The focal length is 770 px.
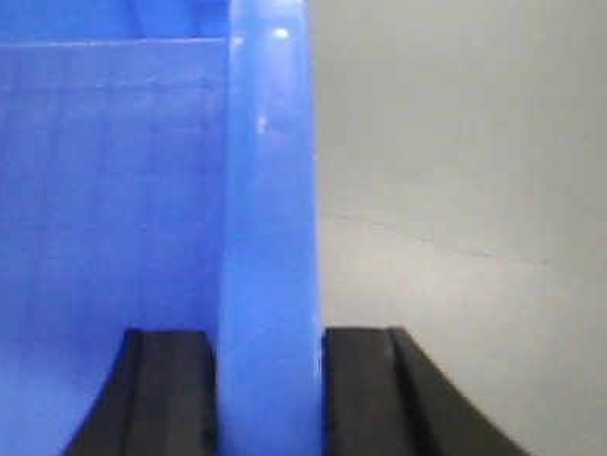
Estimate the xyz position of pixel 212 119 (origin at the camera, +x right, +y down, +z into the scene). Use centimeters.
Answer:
(-3.7, -4.5, 31.5)

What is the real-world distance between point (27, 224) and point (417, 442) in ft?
0.776

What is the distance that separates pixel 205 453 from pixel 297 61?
68mm

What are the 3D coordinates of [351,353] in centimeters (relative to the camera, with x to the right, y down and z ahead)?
(0.7, 1.7, 11.0)

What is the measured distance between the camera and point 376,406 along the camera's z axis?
10.0 centimetres

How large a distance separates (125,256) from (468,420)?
218 mm

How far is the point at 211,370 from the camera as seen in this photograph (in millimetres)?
108

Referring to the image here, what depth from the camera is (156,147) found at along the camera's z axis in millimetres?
310

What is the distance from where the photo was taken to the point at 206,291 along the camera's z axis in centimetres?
28.7

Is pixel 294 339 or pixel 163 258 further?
pixel 163 258

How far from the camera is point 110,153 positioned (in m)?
0.307

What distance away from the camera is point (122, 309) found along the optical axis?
0.283 metres

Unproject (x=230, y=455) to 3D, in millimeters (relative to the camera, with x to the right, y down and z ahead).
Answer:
(-10, 29, 102)

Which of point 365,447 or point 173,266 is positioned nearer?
point 365,447

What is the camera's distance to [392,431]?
0.096 metres

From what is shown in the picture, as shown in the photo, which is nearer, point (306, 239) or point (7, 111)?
point (306, 239)

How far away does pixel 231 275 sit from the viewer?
11.7 cm

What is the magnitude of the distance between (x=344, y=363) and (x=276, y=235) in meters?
0.021

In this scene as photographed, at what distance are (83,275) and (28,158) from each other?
0.056 meters

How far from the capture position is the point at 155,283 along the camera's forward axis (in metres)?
0.289

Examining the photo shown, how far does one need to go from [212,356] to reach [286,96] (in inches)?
1.75
